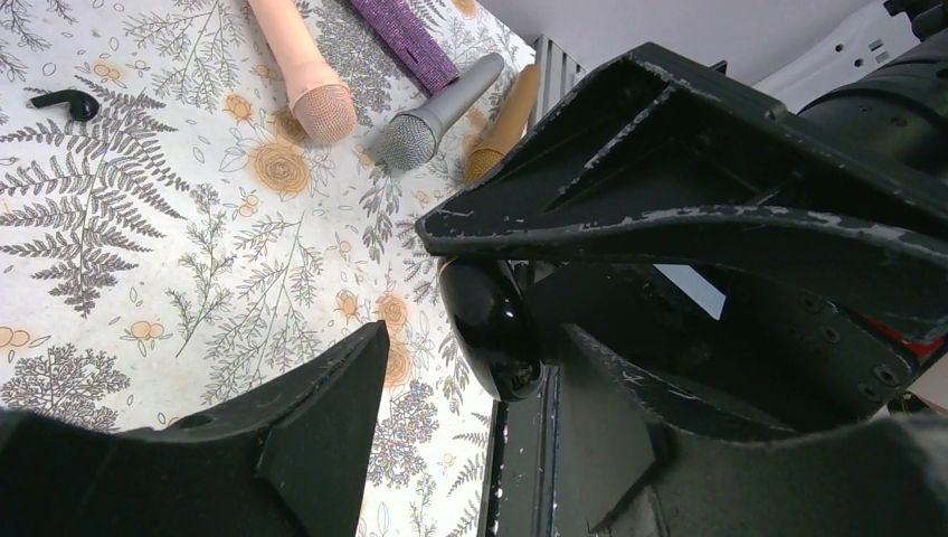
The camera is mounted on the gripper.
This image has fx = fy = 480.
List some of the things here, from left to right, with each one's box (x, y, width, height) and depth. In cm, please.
1. small black plastic part: [30, 90, 71, 32]; 29.4 cm
2. pink microphone: [248, 0, 109, 144]; 36.9 cm
3. purple glitter microphone: [351, 0, 107, 95]; 47.4 cm
4. gray microphone: [378, 53, 126, 117]; 41.5 cm

